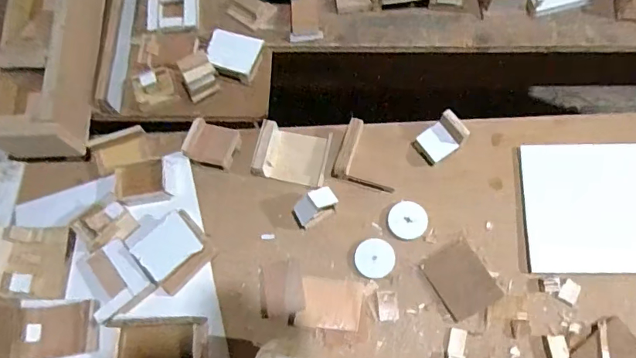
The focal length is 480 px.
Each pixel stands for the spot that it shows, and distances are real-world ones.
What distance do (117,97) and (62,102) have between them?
95 mm

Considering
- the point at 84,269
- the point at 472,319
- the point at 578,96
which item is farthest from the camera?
the point at 578,96

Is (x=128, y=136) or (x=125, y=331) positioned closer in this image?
(x=125, y=331)

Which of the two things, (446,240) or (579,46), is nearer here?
(446,240)

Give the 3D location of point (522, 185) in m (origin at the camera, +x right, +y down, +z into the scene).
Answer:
(0.300, 0.010, 0.694)

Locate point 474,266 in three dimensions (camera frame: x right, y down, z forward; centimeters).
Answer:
(21.6, 12.1, 65.4)

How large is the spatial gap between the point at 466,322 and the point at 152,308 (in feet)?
1.39

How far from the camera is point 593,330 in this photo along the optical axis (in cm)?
60.2

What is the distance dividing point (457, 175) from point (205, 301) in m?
0.41

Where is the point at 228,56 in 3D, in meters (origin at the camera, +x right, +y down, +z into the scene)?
(-0.135, -0.187, 0.752)

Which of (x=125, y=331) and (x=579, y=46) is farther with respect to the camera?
(x=579, y=46)

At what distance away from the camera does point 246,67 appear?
2.458 feet

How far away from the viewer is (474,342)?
0.62 meters

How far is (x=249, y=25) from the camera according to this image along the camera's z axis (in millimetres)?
802

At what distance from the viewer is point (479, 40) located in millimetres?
770

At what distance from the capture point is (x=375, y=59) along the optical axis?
79.5 centimetres

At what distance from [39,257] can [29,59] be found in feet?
0.91

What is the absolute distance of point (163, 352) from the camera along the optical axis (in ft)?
2.06

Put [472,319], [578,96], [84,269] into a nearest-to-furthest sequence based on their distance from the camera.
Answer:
[472,319] < [84,269] < [578,96]

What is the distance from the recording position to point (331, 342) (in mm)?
639

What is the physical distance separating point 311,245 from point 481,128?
0.32 metres

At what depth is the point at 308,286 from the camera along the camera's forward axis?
66.7 cm

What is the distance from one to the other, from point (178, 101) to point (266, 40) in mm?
168
